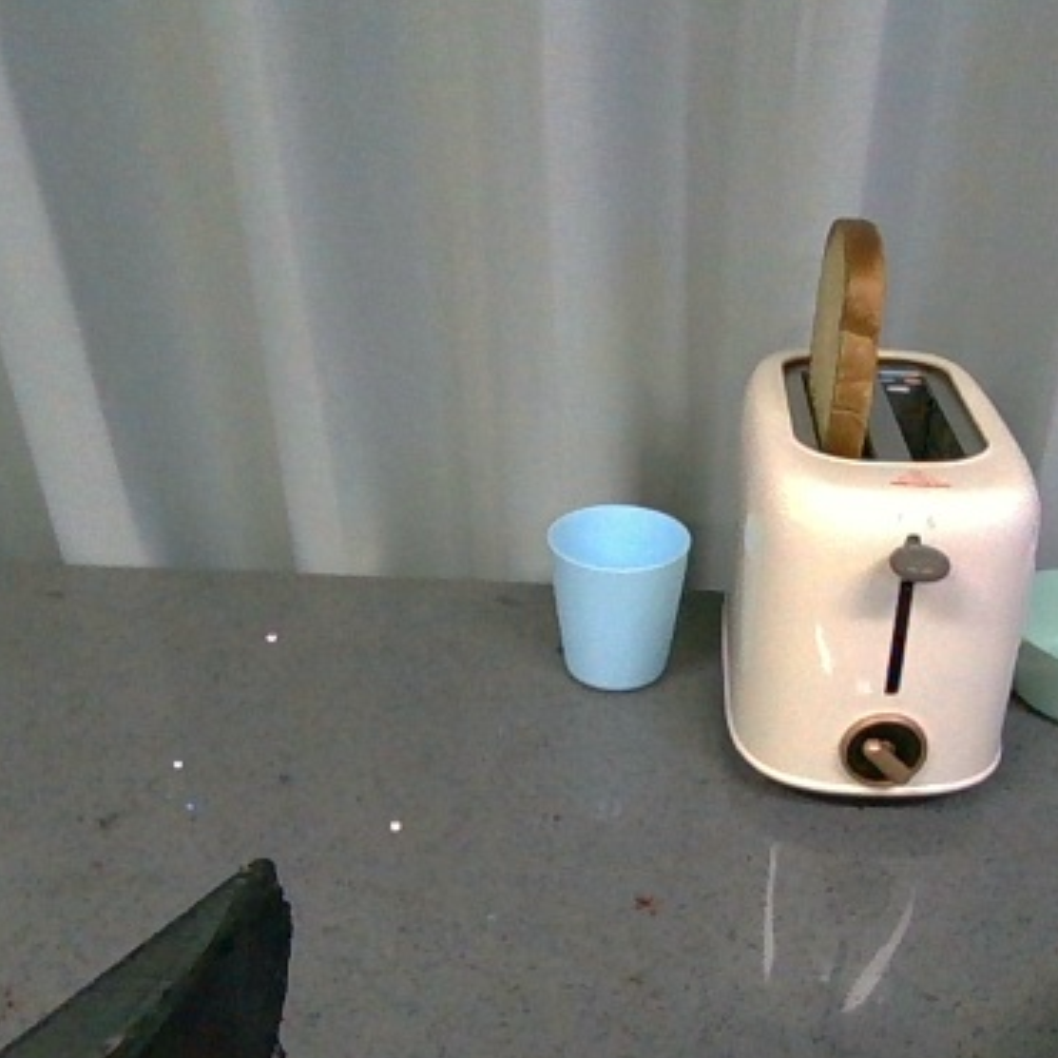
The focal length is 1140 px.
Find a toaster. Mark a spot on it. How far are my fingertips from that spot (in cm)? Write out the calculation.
Where the fingertips would meet: at (751, 903), depth ≈ 10.2 cm
Toaster: at (885, 563), depth ≈ 48.4 cm
Forward = object depth − fingertip depth = 48.4 − 10.2 = 38.2 cm
Right of the fingertips ≈ 9.0 cm
Down from the fingertips ≈ -6.4 cm
Straight-line distance = √(forward² + right² + down²) = √(38.2² + 9.0² + (-6.4)²) = 39.8 cm
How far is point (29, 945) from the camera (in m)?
0.465
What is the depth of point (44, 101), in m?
0.597
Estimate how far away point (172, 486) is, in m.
0.735
